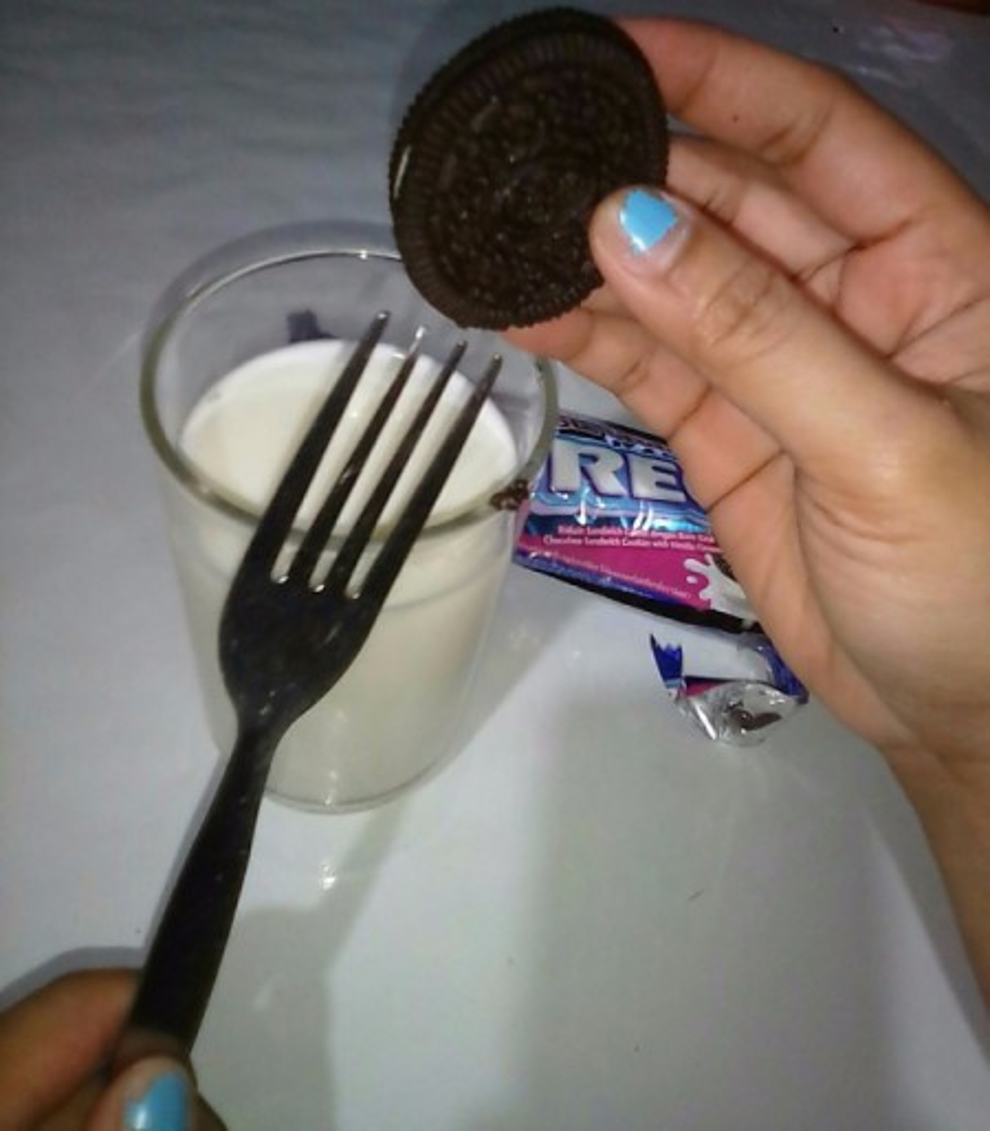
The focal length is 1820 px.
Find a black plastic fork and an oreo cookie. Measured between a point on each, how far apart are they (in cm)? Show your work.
Black plastic fork: pixel (287, 676), depth ≈ 26.7 cm
Oreo cookie: pixel (522, 166), depth ≈ 25.5 cm
Difference across the image ≈ 8.0 cm
Depth difference = 26.7 - 25.5 = 1.2 cm
Distance = √(difference across the image² + depth difference²) = √(8.0² + 1.2²) = 8.1 cm
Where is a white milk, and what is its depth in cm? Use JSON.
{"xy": [419, 606], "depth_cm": 27.1}
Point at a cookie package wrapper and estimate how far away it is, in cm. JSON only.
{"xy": [628, 526], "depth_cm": 33.6}
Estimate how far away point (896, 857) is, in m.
0.313
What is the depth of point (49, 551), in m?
0.330
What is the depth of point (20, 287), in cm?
37.1
